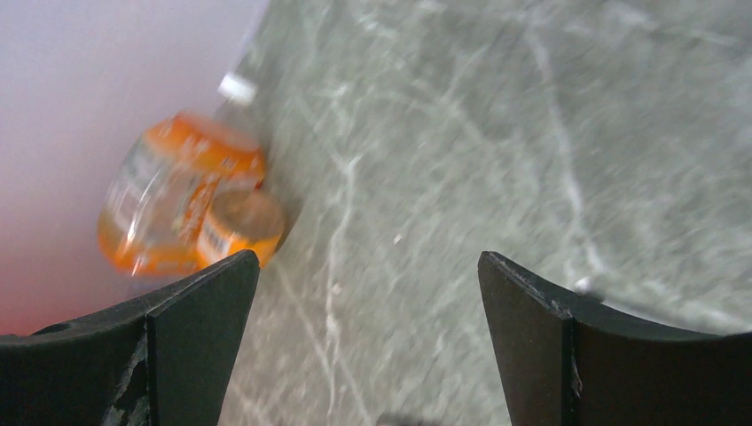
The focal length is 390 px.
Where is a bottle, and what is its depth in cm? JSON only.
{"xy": [191, 155], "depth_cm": 31.4}
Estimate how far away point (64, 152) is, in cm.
36.5
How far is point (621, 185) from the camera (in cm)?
22.4
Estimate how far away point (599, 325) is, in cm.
7.4
